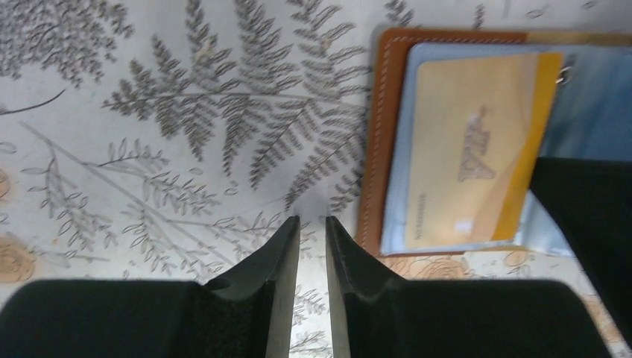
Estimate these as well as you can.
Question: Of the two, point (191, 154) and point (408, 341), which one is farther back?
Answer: Point (191, 154)

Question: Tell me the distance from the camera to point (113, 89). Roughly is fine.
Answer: 118 mm

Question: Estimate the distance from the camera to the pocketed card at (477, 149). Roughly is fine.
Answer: 132 mm

